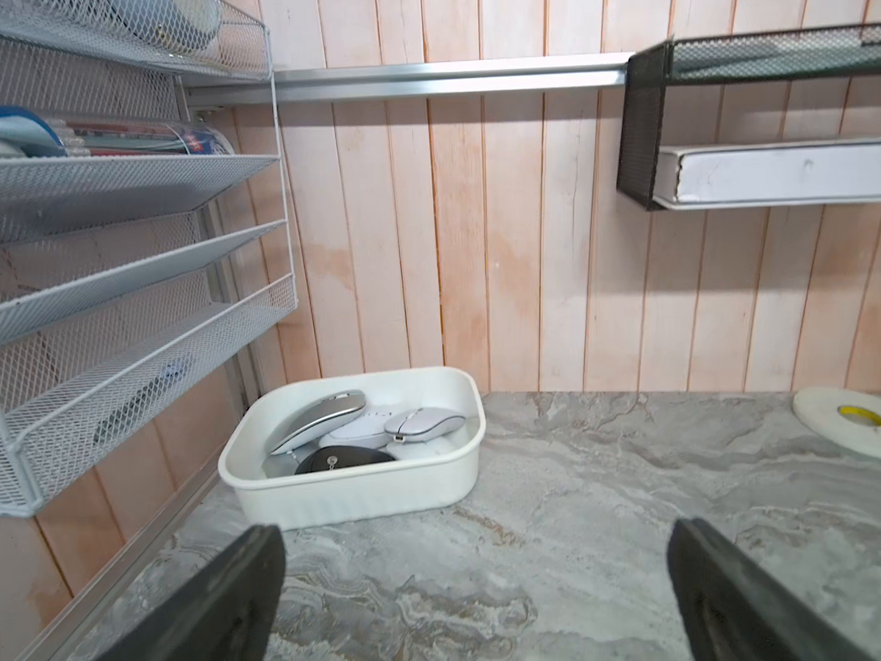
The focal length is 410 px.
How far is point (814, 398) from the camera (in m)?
0.495
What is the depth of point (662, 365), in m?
0.571
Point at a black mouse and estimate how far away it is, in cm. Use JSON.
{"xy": [338, 456], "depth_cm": 39.6}
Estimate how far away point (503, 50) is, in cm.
45.6
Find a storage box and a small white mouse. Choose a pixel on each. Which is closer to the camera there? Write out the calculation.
Storage box: pixel (330, 497), depth: about 36.1 cm
Small white mouse: pixel (420, 425), depth: about 45.5 cm
Depths: 36.1 < 45.5
Closer to the camera: storage box
